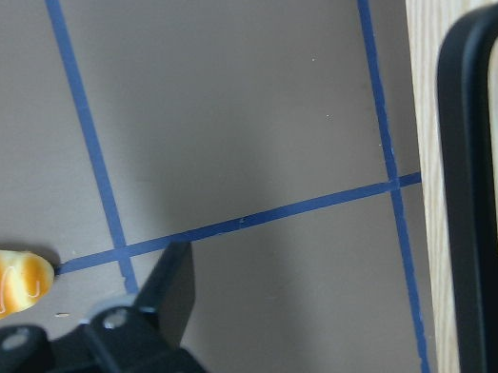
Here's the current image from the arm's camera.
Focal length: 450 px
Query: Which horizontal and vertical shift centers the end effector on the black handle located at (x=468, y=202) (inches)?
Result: 1.3 inches right and 1.3 inches up
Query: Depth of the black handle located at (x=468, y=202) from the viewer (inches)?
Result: 4.3 inches
